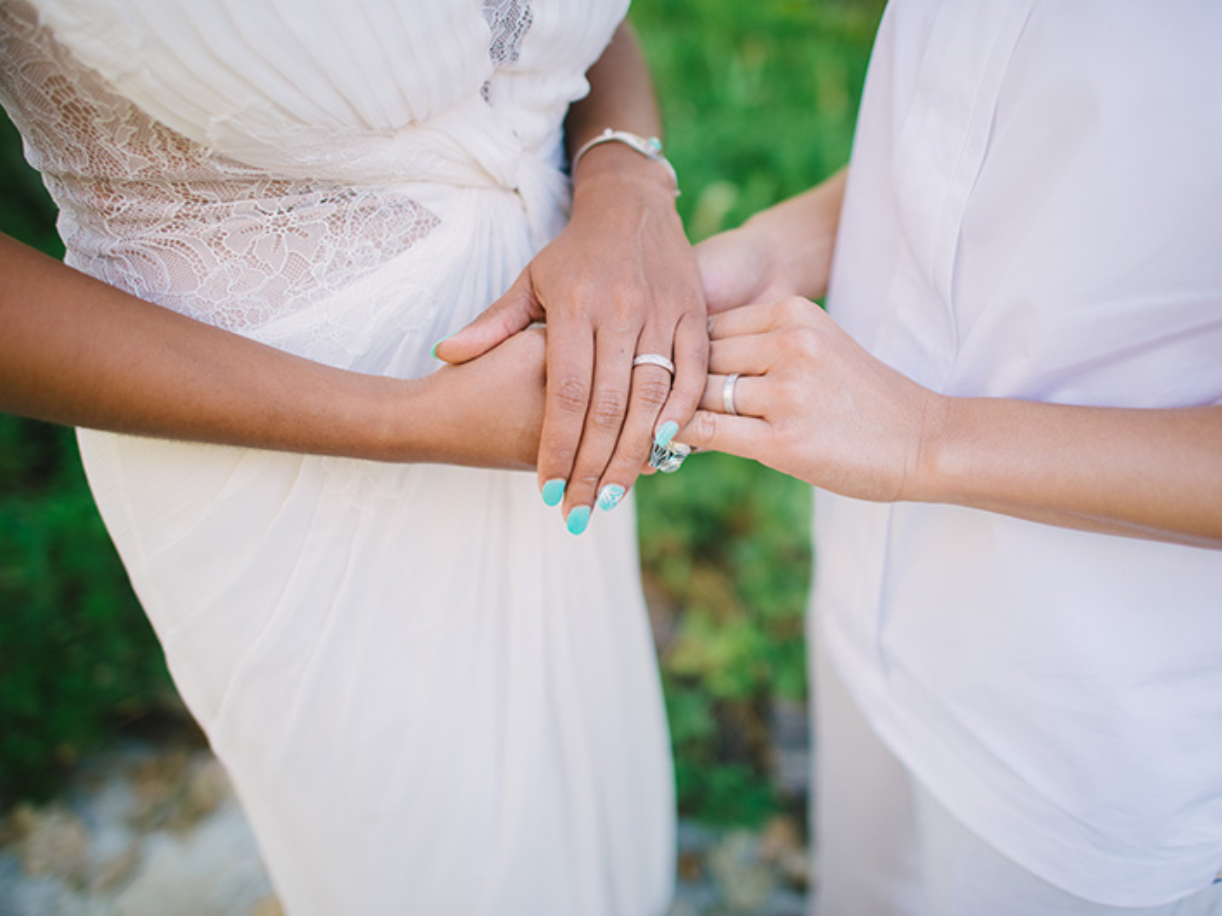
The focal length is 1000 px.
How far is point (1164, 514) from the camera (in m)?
0.426
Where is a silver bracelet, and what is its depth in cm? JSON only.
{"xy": [633, 144], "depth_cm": 58.3}
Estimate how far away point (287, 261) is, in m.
0.480
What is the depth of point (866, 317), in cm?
55.7
